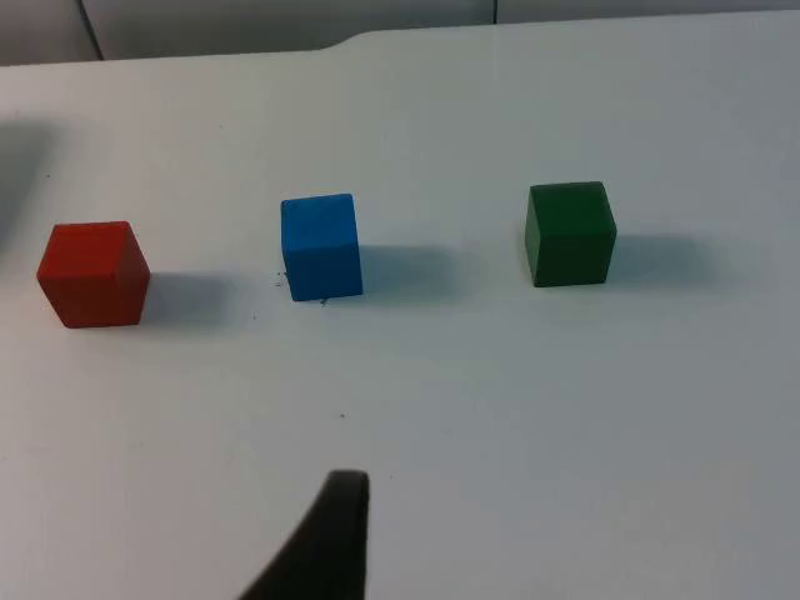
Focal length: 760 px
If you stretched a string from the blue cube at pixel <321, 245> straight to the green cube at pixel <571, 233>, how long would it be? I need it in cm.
They're about 15.9 cm apart.
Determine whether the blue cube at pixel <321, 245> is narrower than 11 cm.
yes
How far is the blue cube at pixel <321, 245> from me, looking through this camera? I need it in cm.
It's about 48.5 cm away.
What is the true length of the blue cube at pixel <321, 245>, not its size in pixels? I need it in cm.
It measures roughly 6.9 cm.
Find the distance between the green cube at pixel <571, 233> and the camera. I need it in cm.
Depth: 48.3 cm.
